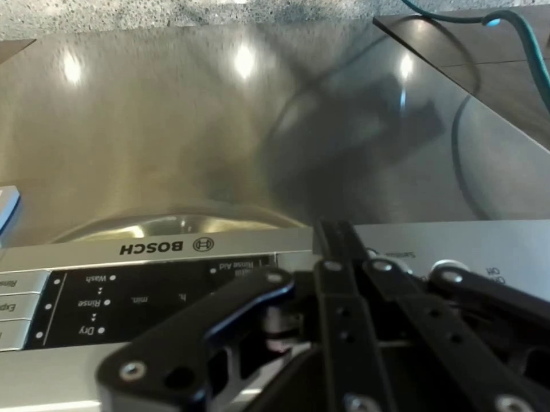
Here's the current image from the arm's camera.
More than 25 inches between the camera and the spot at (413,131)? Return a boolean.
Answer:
false
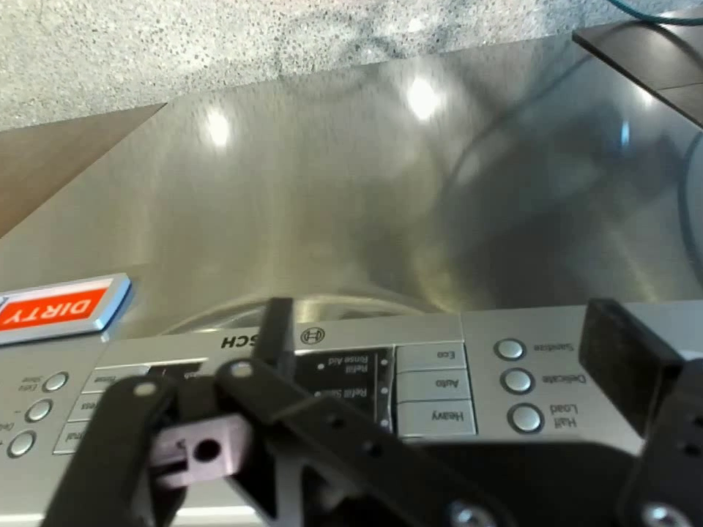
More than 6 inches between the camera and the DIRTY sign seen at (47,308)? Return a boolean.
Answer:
true
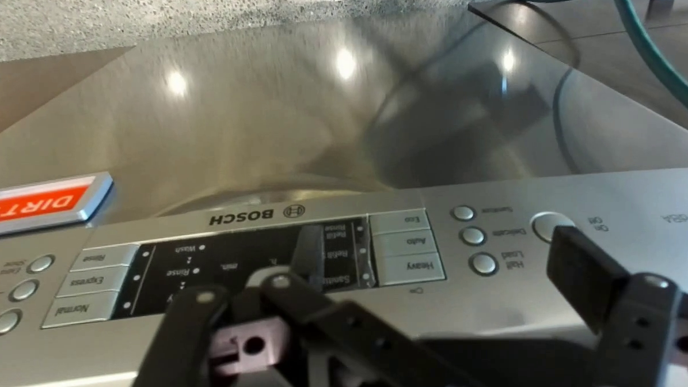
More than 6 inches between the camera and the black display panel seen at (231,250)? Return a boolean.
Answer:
true
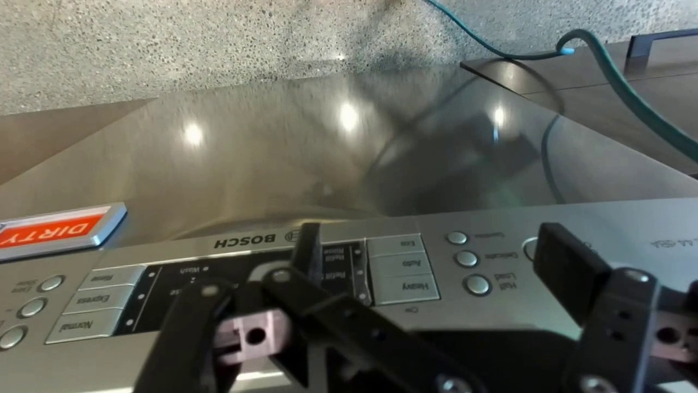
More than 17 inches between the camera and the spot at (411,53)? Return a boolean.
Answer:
true
